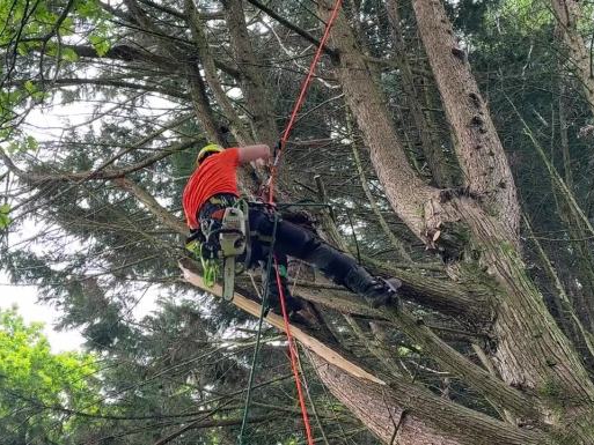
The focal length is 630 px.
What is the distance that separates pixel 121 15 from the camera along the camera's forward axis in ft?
13.4

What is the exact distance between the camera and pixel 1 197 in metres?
5.00

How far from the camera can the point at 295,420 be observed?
20.5ft

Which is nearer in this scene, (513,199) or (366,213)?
(513,199)

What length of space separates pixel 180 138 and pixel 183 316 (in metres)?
2.79

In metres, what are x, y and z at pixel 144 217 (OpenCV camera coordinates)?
(-1.59, -0.05, 6.50)

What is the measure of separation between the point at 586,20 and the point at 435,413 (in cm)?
707

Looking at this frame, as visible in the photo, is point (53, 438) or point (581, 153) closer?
point (53, 438)

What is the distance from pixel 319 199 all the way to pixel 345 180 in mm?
3391

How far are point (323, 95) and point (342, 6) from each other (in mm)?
2722

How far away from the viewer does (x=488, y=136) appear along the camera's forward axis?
4048mm

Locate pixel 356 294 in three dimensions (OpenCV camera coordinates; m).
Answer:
(0.34, 0.41, 3.64)

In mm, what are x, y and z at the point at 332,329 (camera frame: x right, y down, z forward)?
(216, 653, 3856)

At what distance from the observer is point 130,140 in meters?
7.30

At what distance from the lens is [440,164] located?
4045mm

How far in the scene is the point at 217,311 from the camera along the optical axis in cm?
864

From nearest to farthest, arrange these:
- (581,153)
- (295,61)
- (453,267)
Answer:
(453,267)
(295,61)
(581,153)

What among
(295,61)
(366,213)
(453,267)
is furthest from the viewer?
(295,61)

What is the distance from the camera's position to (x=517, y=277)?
3336mm

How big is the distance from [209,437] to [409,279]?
4602mm

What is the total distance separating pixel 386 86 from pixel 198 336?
12.8 feet

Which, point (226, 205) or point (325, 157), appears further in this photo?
point (325, 157)

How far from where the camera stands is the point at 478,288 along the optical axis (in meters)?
3.28
